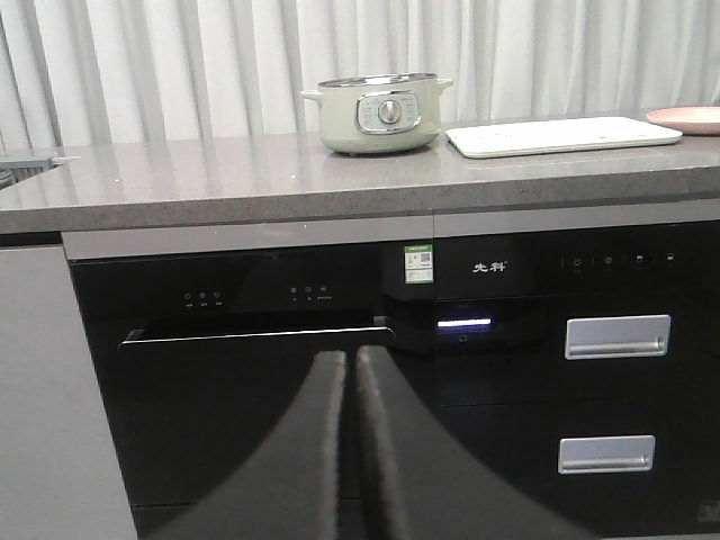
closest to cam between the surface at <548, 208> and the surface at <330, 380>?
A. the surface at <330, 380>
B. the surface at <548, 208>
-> A
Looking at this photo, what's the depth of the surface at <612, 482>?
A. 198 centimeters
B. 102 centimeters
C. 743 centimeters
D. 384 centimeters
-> B
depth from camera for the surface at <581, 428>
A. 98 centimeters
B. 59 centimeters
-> A
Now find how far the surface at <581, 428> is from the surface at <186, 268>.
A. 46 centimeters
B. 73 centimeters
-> B
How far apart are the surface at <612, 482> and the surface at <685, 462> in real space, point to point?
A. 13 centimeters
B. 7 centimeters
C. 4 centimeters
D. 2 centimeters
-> A
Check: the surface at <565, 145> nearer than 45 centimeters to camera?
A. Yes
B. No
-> B
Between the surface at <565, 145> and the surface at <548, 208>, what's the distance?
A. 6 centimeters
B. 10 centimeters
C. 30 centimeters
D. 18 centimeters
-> D
